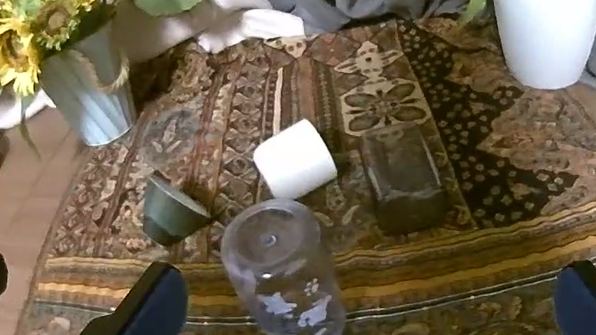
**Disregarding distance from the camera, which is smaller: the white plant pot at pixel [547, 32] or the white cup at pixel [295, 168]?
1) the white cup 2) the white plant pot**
1

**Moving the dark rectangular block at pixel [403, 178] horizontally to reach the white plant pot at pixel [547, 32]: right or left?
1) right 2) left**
1

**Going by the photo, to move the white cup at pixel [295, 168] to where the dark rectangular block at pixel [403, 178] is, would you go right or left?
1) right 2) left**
1

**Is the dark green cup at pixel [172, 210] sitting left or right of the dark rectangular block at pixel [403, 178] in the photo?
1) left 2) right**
1

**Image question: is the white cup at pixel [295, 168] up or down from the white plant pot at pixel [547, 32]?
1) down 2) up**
1

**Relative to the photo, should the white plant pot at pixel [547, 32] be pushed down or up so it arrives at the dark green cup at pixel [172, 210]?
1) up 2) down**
2

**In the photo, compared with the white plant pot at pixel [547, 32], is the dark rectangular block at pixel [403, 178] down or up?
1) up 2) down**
2

